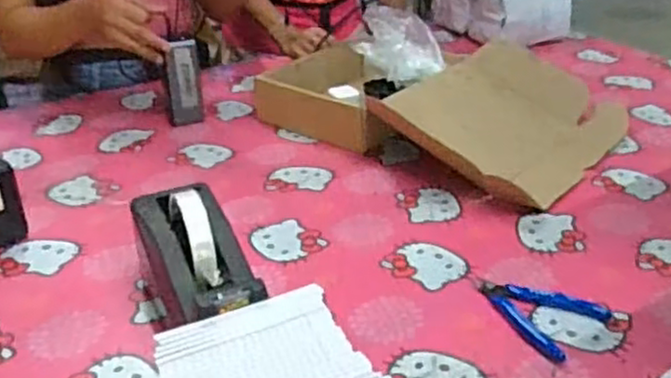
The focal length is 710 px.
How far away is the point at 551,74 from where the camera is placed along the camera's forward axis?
106.9 cm

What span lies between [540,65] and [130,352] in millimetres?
744

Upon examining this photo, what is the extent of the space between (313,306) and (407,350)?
12.3cm

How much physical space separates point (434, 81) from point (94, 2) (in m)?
0.50

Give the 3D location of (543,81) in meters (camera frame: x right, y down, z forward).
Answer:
(0.315, -0.163, 1.066)

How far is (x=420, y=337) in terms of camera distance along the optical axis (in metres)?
0.64

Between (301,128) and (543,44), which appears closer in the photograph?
(301,128)

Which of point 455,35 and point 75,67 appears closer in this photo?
point 75,67

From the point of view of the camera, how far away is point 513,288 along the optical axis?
0.69 m

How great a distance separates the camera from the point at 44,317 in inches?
26.65

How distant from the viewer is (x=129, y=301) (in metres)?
0.69

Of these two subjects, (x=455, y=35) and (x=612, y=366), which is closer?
(x=612, y=366)

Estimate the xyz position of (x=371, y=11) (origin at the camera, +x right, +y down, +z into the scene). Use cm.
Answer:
(5.9, -28.7, 113.4)

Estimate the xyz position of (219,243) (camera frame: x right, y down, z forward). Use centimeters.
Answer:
(-10.3, 4.8, 63.2)

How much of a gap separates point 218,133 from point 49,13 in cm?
33.4

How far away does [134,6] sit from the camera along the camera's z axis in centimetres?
99.8

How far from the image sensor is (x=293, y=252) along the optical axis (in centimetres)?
76.3

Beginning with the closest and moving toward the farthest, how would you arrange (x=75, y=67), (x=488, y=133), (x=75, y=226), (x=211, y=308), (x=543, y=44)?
(x=211, y=308) < (x=75, y=226) < (x=488, y=133) < (x=75, y=67) < (x=543, y=44)

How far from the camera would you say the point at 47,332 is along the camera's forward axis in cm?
65.8

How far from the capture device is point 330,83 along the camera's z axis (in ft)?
3.71

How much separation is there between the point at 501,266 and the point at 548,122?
0.36m

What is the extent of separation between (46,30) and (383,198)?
2.067ft

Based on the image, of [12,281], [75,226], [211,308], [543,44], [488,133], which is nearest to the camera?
[211,308]
